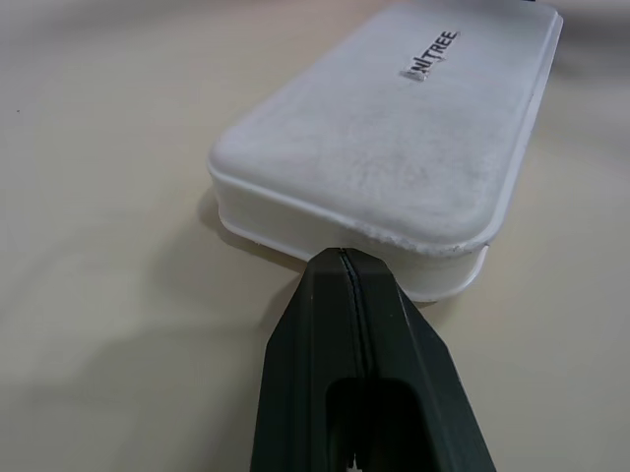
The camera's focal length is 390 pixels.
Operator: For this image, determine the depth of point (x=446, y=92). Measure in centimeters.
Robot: About 12.7 cm from the camera.
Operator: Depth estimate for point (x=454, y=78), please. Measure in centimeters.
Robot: The camera is 13.4 cm from point (x=454, y=78).
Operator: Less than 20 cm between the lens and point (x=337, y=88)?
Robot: yes
